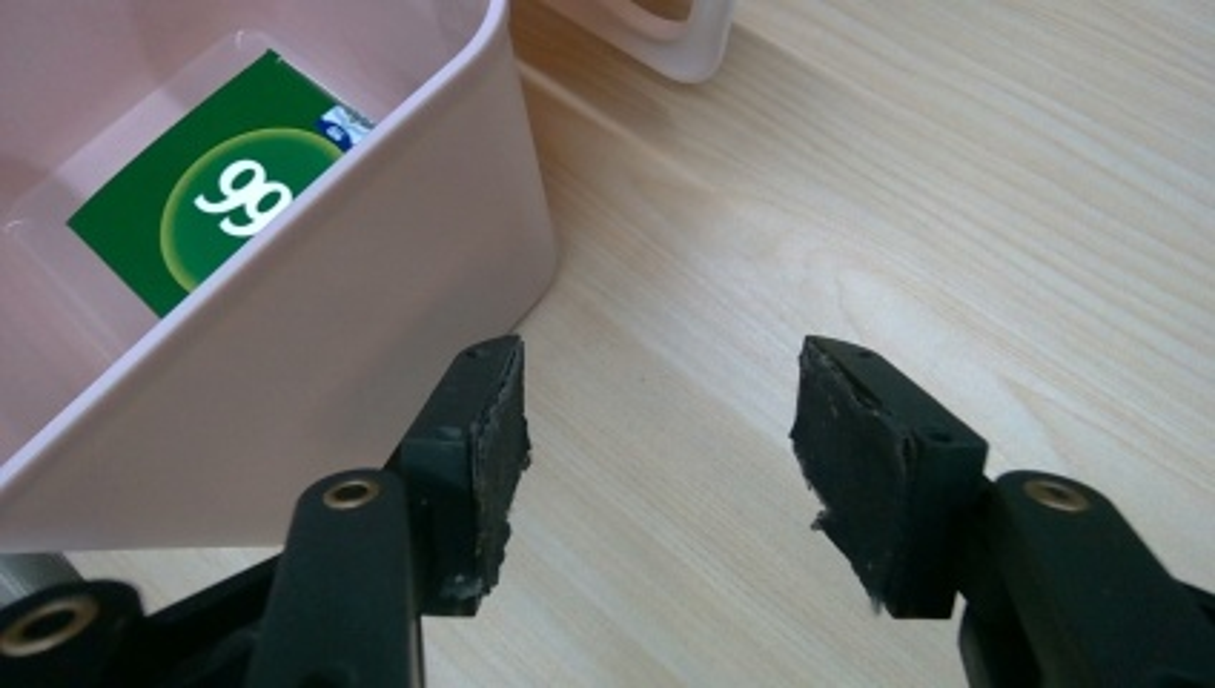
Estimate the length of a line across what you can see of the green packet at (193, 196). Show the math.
Physical size ≈ 7.3 cm
Edge pixels: (114, 268), (317, 86)
Size in pixels = √((317 − 114)² + (268 − 86)²) = 273 px
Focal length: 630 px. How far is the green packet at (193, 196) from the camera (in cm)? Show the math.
Distance = focal length × physical size ÷ size in pixels = 630 × 7.3 ÷ 273 = 16.8 cm
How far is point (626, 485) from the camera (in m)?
0.216
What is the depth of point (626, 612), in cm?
20.3
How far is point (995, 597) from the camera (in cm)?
6.7
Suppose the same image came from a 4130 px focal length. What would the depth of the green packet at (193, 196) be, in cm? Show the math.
Distance = focal length × physical size ÷ size in pixels = 4130 × 7.3 ÷ 273 = 110.4 cm
